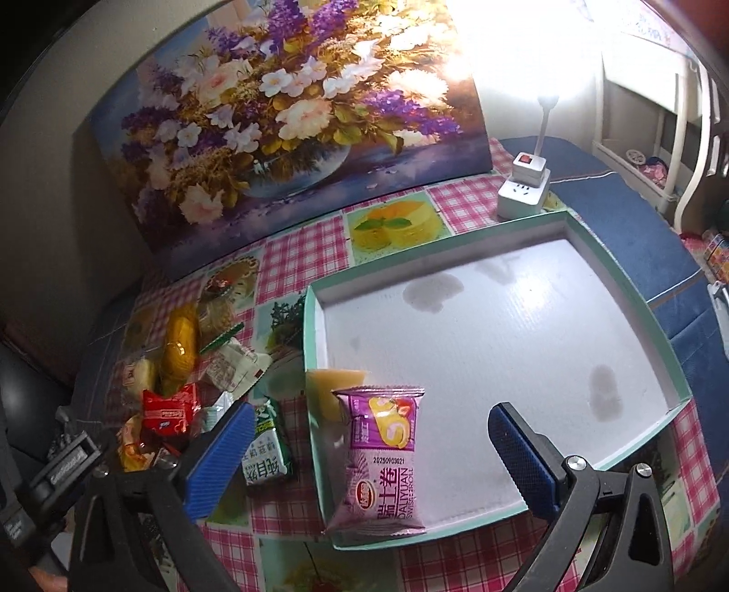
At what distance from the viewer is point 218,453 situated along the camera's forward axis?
73mm

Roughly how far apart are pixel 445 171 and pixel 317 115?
0.198m

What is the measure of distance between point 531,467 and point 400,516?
0.354 ft

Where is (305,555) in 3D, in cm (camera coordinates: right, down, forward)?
(-5.0, 18.5, 15.7)

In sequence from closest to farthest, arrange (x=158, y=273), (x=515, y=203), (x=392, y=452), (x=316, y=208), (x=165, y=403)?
1. (x=392, y=452)
2. (x=165, y=403)
3. (x=515, y=203)
4. (x=316, y=208)
5. (x=158, y=273)

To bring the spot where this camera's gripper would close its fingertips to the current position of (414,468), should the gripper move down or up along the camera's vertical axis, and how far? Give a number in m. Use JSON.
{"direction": "down", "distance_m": 0.071}

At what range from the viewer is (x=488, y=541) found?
13.5cm

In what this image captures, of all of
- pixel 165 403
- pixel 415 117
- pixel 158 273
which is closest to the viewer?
pixel 165 403

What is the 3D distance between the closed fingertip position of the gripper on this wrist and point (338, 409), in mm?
75

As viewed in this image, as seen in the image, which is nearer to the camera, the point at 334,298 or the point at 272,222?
the point at 334,298

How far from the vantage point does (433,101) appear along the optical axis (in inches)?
11.29

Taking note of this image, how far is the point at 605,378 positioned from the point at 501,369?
9.7 centimetres

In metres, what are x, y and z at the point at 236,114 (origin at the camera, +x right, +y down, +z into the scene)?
(-0.186, -0.287, 0.277)

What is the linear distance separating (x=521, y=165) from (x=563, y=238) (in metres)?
0.101

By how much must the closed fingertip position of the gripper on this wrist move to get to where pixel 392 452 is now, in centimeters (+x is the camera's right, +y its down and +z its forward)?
(1.3, 4.4, 2.8)

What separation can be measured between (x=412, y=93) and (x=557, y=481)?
0.415 meters

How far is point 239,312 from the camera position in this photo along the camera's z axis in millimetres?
326

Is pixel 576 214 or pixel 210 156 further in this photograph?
pixel 210 156

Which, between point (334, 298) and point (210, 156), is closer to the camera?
point (334, 298)

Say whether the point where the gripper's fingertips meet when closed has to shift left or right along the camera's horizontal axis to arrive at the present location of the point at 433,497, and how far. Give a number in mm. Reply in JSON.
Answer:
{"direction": "right", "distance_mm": 43}

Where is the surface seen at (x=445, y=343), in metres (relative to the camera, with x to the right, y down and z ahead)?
(0.064, 0.019, 0.228)

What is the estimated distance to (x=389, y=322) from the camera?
25.6cm

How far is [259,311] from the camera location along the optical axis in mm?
316

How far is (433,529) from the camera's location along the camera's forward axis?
0.148 metres

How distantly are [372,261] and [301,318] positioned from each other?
9.7cm

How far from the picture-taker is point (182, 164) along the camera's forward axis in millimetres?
308

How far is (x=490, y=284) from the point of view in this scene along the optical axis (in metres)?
0.246
